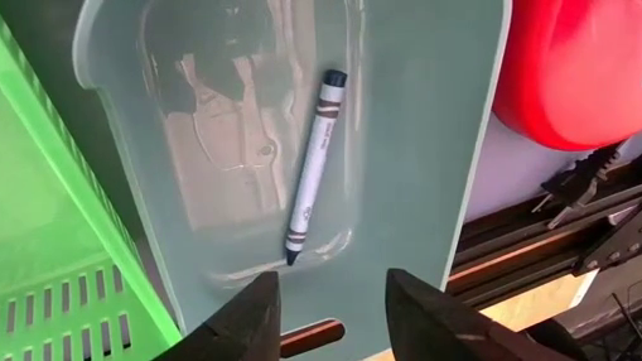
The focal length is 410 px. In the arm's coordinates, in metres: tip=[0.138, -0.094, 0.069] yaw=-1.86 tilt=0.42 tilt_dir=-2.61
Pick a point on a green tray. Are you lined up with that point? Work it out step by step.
Green tray: pixel (25, 301)
Going straight down, the gripper lands at: (258, 162)
Offset right in the image ≈ -0.098 m
Offset up in the image ≈ -0.041 m
Image right, in the arm's axes = (cos(yaw), sin(yaw)) = (cos(-1.86), sin(-1.86)) = (-0.285, -0.958)
Image up, in the arm's axes = (-sin(yaw), cos(yaw)) = (0.958, -0.285)
Move = offset right * image right + offset up * image up = -0.098 * (-0.285, -0.958) + (-0.041) * (0.958, -0.285) = (-0.011, 0.106) m
Goal = tip + move = (0.138, -0.094) + (-0.011, 0.106) = (0.127, 0.012) m
Distance to move = sqrt((-0.011)^2 + 0.106^2) = 0.107 m
Lined up (within 0.02 m)? 0.107 >= 0.02, so no
